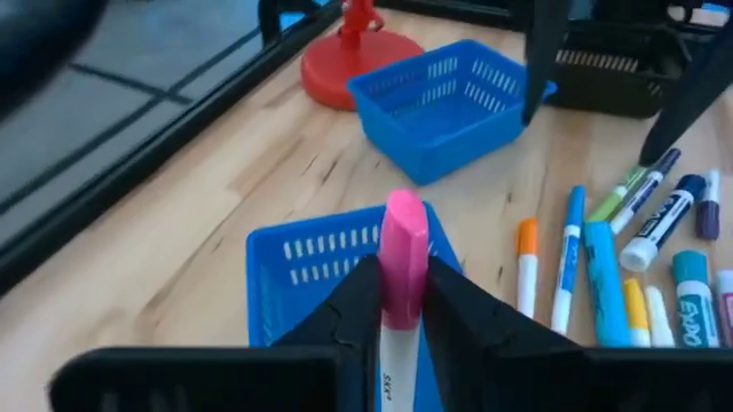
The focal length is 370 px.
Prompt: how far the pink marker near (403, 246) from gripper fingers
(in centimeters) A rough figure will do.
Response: 2 cm

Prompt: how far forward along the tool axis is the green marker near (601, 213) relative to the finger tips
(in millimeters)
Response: 174 mm

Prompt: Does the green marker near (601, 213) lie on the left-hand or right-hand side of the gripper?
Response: right

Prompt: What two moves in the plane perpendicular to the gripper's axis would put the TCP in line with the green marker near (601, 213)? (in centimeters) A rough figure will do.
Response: 17 cm right; 5 cm down

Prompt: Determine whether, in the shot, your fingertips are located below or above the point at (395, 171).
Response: below

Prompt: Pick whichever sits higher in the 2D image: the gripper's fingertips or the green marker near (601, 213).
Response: the green marker near (601, 213)

